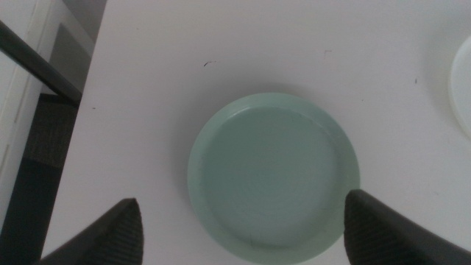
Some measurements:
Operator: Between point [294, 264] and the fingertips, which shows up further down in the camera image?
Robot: Point [294, 264] is further down in the camera image.
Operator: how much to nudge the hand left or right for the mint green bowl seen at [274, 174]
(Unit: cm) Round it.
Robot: Approximately 4 cm to the right.
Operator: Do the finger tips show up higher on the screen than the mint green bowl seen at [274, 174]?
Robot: No.
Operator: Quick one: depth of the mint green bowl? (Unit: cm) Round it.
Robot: The camera is 38 cm from the mint green bowl.
